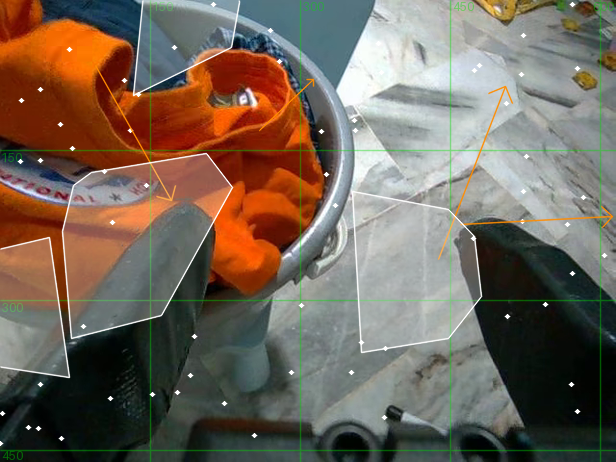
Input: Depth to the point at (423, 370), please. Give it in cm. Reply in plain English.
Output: 80.5 cm or so.
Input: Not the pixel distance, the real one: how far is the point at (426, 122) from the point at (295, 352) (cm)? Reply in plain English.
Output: 77.0 cm
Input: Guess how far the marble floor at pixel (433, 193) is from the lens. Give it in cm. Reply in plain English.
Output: That's 103.0 cm.
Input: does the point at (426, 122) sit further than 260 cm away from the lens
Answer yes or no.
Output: No
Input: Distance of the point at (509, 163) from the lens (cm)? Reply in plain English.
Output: Maybe 112.6 cm.
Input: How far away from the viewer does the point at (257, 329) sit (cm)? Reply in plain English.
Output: It's roughly 51.3 cm from the lens.
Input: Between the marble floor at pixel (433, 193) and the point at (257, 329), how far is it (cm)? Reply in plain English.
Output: Roughly 69.1 cm in a straight line.
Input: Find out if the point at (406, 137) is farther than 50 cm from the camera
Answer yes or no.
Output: Yes
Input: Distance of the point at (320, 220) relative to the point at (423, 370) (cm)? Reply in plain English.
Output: They're about 65.5 cm apart.
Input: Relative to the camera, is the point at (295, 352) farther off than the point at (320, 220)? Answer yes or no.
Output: Yes
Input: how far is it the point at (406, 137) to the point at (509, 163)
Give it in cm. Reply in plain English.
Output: About 31.2 cm apart.
